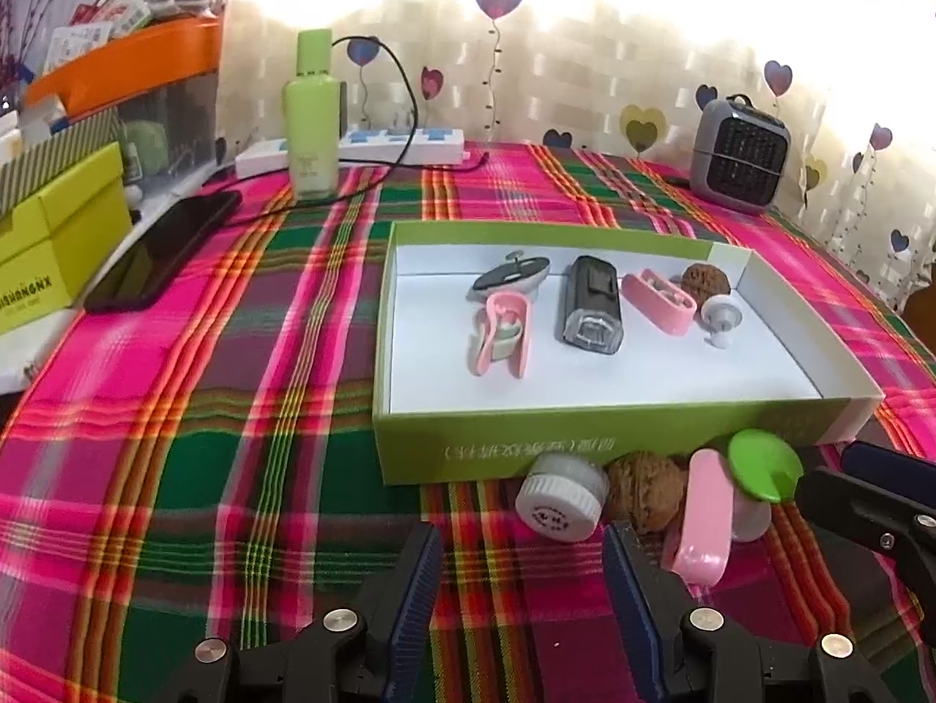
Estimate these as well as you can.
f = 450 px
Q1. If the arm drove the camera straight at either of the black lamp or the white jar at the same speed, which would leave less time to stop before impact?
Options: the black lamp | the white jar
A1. the white jar

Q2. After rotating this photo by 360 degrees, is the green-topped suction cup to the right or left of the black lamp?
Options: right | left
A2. right

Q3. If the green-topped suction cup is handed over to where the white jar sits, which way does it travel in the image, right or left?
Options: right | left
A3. left

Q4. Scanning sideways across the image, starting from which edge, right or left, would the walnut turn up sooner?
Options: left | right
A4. right

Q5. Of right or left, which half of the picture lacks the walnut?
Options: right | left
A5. left

